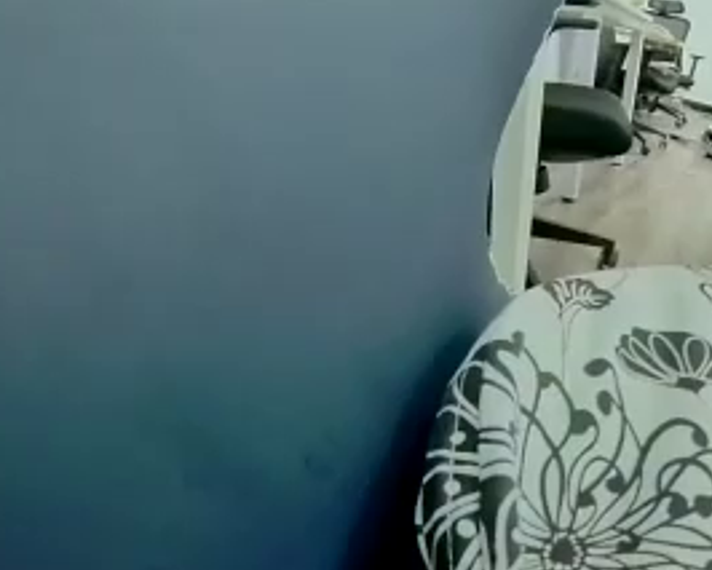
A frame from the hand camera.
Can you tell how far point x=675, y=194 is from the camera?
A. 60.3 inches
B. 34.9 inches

A

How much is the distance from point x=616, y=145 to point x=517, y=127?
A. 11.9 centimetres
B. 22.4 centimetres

B

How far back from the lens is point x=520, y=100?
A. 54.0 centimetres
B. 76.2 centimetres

A

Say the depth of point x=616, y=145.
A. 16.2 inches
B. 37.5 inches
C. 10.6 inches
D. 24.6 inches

D

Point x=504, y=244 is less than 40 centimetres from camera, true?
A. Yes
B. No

B

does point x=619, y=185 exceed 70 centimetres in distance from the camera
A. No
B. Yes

B

